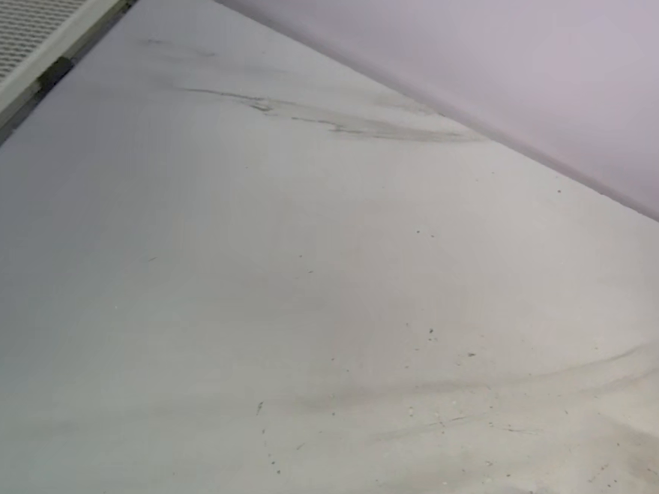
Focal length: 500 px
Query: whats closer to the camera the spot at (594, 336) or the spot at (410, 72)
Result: The spot at (594, 336) is nearer.
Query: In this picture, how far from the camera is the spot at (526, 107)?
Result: The depth is 49.0 cm.
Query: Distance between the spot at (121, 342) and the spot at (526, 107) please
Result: roughly 39.4 cm
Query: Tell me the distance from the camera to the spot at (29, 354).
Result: 33.1 cm from the camera.
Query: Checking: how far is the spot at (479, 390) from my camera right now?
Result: Depth: 35.3 cm.
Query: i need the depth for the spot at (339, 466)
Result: Somewhere near 31.5 cm.
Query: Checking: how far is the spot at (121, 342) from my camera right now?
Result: Its depth is about 34.1 cm.
